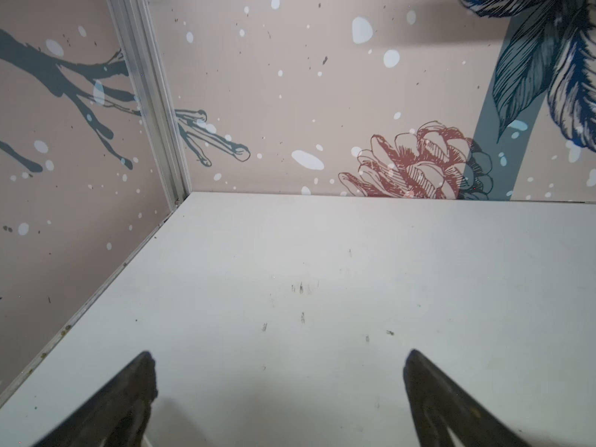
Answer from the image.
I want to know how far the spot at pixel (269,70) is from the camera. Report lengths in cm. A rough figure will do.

41

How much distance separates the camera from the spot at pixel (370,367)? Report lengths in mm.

225

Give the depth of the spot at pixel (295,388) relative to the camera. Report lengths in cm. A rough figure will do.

21

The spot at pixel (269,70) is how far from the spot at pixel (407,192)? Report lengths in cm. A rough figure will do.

33

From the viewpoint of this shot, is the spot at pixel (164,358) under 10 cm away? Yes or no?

No.

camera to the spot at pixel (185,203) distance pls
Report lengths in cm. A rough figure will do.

45

